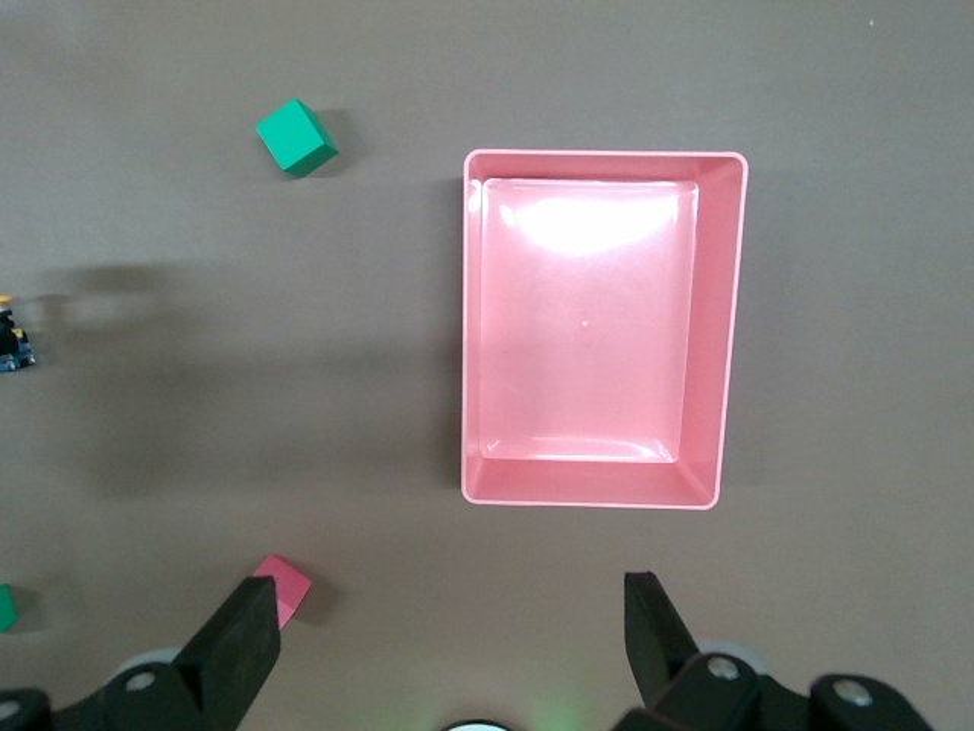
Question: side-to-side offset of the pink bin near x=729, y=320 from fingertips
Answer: right by 22.7 cm

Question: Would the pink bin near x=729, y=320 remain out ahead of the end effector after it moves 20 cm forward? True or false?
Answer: true

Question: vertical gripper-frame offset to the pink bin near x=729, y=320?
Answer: up by 6.0 cm

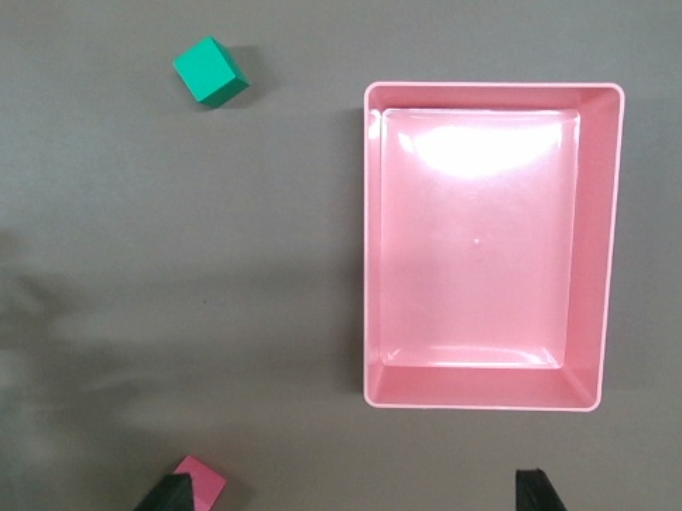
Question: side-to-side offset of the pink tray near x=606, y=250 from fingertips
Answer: right by 22.4 cm

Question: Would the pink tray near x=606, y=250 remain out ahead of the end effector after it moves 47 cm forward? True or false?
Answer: false

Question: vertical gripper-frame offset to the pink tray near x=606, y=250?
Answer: up by 4.5 cm

